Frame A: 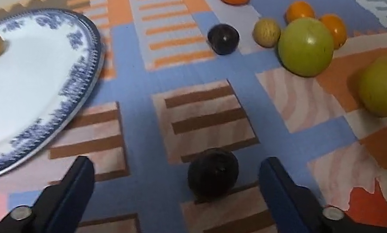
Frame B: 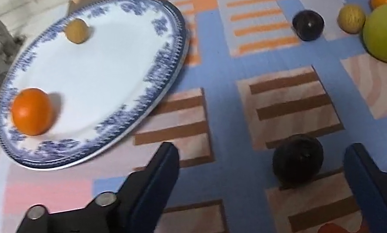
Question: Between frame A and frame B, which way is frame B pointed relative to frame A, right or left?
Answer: left

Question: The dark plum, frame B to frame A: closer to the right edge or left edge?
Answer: left edge

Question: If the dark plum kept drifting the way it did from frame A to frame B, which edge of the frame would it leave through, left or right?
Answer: right

